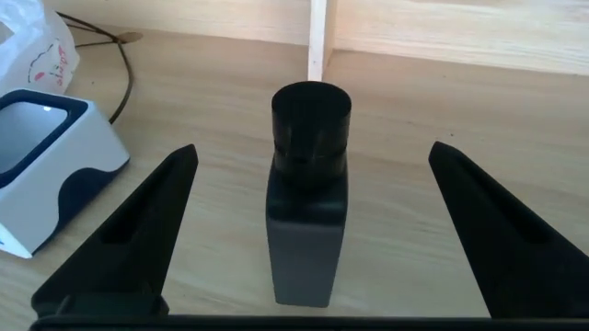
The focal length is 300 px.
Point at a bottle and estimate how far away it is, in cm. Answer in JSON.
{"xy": [309, 229], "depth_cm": 12.2}
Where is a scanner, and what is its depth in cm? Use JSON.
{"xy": [38, 175], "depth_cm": 20.8}
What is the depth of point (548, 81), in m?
0.368
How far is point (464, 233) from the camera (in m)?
0.099
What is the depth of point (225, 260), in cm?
22.3
